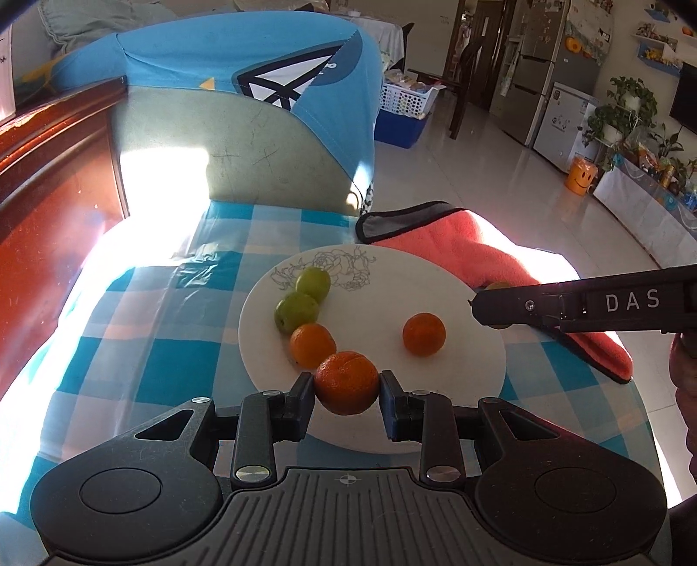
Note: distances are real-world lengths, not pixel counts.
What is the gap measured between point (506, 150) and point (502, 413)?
108.50 inches

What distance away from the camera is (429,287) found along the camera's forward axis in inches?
11.55

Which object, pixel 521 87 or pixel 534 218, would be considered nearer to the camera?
pixel 534 218

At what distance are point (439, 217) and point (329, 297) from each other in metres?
0.172

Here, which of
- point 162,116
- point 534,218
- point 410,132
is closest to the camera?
point 162,116

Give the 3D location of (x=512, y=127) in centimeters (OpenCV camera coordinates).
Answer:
(164.0, -174.1, 263.4)

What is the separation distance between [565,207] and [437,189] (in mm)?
982

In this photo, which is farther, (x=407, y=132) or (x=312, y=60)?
(x=407, y=132)

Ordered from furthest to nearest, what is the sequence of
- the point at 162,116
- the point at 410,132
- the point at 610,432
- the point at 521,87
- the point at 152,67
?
1. the point at 521,87
2. the point at 410,132
3. the point at 162,116
4. the point at 152,67
5. the point at 610,432

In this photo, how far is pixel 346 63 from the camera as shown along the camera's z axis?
26.5cm

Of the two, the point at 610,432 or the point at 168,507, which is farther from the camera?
the point at 610,432

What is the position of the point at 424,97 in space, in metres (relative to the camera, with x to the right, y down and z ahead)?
(0.376, -1.023, 1.376)

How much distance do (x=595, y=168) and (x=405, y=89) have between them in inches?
59.08

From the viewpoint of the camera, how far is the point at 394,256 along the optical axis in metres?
0.314

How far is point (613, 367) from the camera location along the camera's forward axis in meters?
0.249

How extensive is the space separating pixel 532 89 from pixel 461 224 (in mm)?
3105

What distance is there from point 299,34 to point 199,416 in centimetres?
33.9

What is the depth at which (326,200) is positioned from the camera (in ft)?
1.232

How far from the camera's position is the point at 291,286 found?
0.267 metres

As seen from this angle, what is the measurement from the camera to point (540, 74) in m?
2.050

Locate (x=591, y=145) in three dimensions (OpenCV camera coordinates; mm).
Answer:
(1919, -1235, 1822)

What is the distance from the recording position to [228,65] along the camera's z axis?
0.824ft

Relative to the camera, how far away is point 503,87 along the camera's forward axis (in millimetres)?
2671
